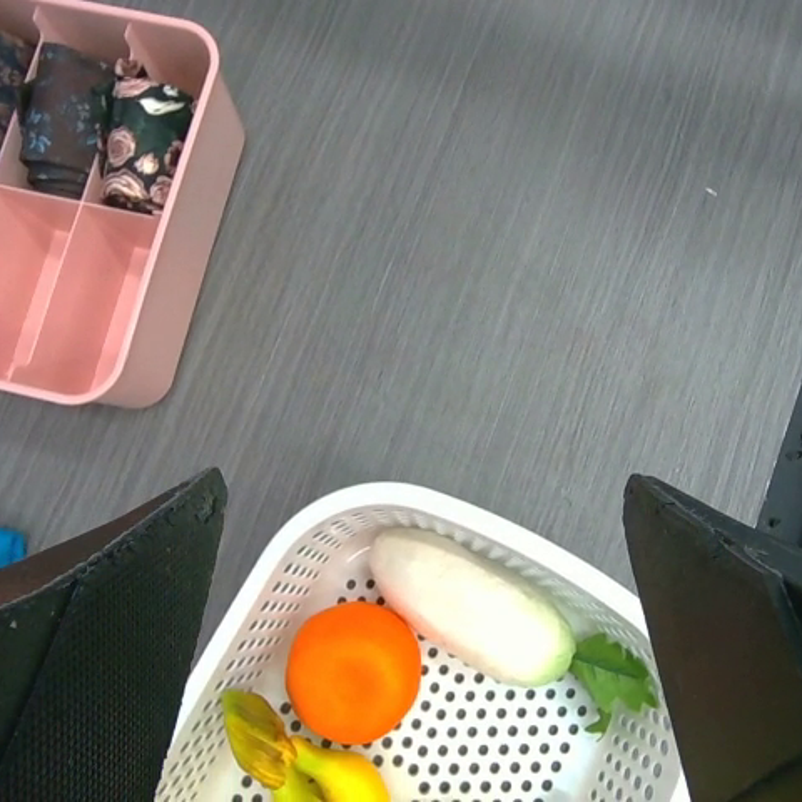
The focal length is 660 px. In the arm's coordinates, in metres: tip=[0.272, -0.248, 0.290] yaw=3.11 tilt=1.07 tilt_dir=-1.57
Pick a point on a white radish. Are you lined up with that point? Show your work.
White radish: at (461, 600)
Where the gripper would land if lowered straight down: (456, 512)
Gap right in the picture ≈ 0.002 m
Gap up in the picture ≈ -0.047 m
Picture right, in the arm's axes = (cos(yaw), sin(yaw)) = (cos(3.11), sin(3.11)) = (-1.000, 0.032)
Picture up, in the arm's axes = (-sin(yaw), cos(yaw)) = (-0.032, -1.000)
Move = gap right · picture right + gap up · picture up = 0.002 · (-1.000, 0.032) + (-0.047) · (-0.032, -1.000) = (0.000, 0.047) m
New position = tip + move = (0.272, -0.248) + (0.000, 0.047) = (0.272, -0.201) m
Length of the move = √(0.000² + 0.047²) = 0.047 m
Lined up (within 0.02 m)? 0.047 ≥ 0.02, so no
